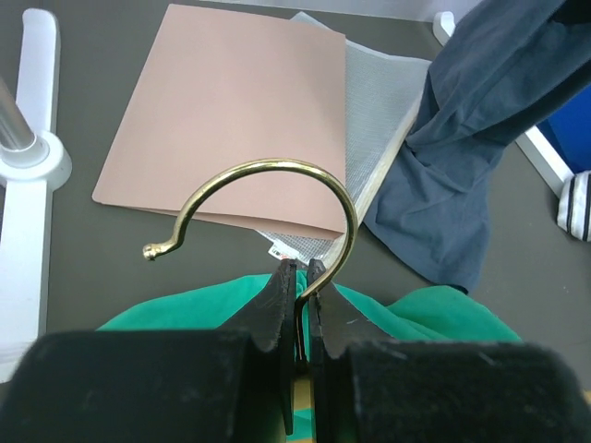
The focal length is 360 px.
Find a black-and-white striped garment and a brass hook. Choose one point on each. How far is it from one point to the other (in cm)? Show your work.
Black-and-white striped garment: at (575, 198), depth ≈ 45.3 cm
Brass hook: at (235, 173), depth ≈ 9.3 cm
Difference across the image ≈ 36.8 cm
Depth difference = 45.3 - 9.3 = 36.0 cm
Total distance = √(difference across the image² + depth difference²) = √(36.8² + 36.0²) = 51.5 cm
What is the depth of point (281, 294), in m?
0.10
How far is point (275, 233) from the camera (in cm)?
36.1
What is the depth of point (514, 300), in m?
0.40
